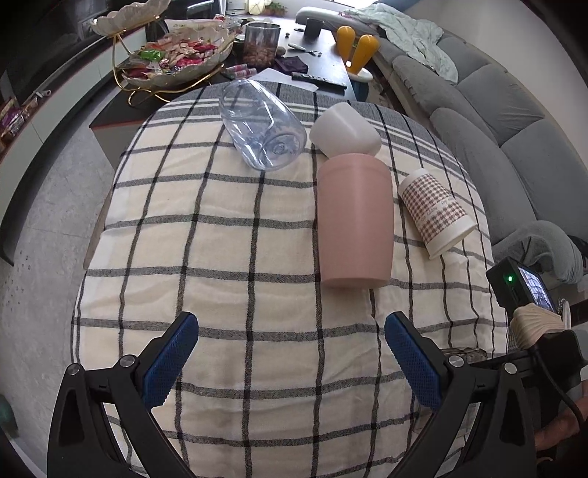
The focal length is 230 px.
The estimated distance from the surface at 358,193 to the surface at 378,278 is 68 millimeters.
In the comparison between the surface at 163,383 and the surface at 327,196, the closer to the camera is the surface at 163,383.
The surface at 401,168 lies at a distance from the surface at 327,196 of about 182 millimeters.
In this photo, of the surface at 378,278 and the surface at 401,168, the more distant one is the surface at 401,168.
